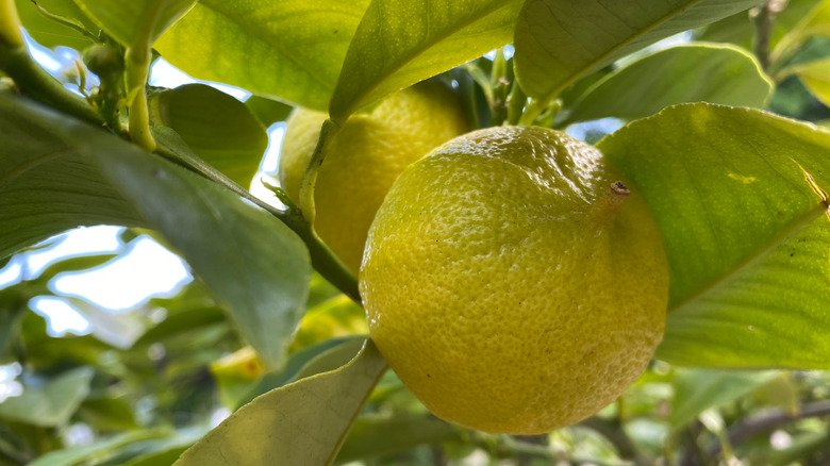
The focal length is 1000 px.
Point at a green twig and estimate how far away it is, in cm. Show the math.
Location: (284, 216)
Edges: (159, 133), (359, 290)
Size in pixels = √((359 - 159)² + (290 - 133)²) = 254 px
True size ≈ 6.4 cm
Depth = focal length × true size / size in pixels = 1000 × 6.4 / 254 = 25.2 cm
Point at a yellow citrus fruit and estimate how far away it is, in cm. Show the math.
Location: (515, 280)
Edges: (421, 159), (609, 401)
Size in pixels = √((609 - 421)² + (401 - 159)²) = 306 px
True size ≈ 7.1 cm
Depth = focal length × true size / size in pixels = 1000 × 7.1 / 306 = 23.2 cm
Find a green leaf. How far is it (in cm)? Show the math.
Location: (677, 82)
Edges: (575, 103), (760, 69)
Size in pixels = √((760 - 575)² + (103 - 69)²) = 188 px
True size ≈ 5.6 cm
Depth = focal length × true size / size in pixels = 1000 × 5.6 / 188 = 29.8 cm
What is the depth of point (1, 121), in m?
0.20
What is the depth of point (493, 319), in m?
0.22
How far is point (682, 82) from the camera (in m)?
0.30
